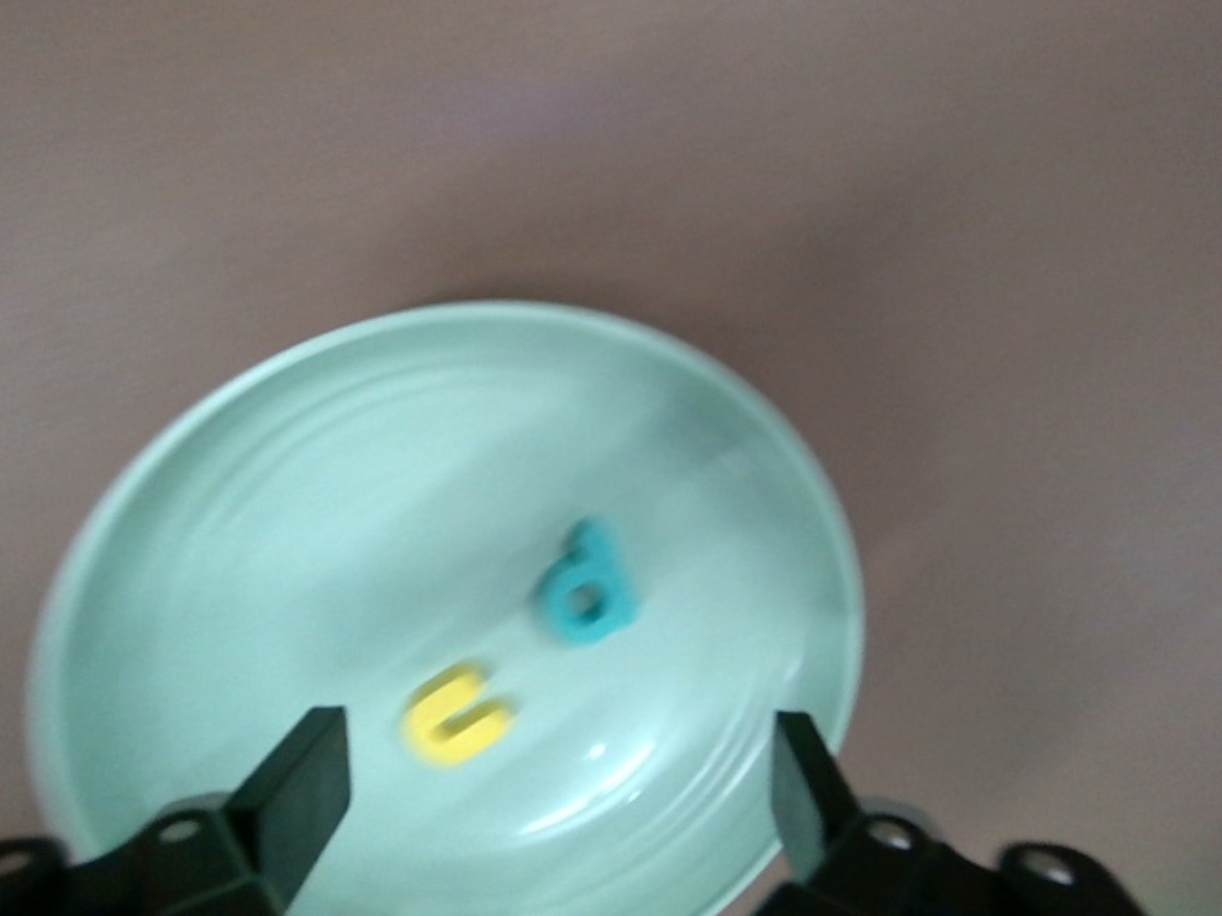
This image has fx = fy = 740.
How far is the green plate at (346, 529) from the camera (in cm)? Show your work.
Physical size ≈ 19.0 cm
Opposite edges: (46, 608), (860, 608)
Size in pixels = 860 - 46 = 814 px
Depth = focal length * physical size / size in pixels = 740 * 19.0 / 814 = 17.3 cm
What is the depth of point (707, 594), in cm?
21.2
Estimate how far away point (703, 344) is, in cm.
20.0
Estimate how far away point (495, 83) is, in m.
0.17
